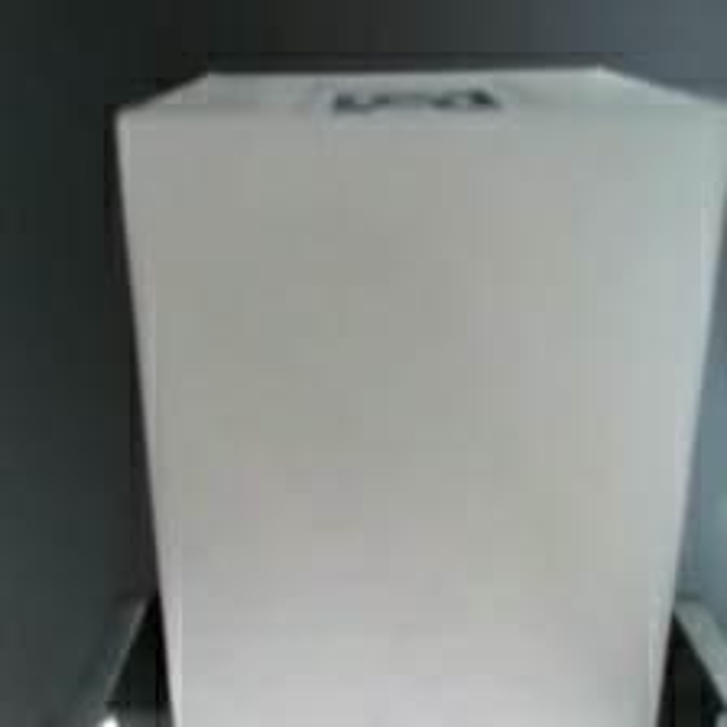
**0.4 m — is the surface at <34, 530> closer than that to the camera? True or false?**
true

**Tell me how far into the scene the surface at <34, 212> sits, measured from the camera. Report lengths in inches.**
I'd say 6 in.

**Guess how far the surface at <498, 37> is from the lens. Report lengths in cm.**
15 cm from the camera.

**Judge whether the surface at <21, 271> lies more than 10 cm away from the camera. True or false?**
true

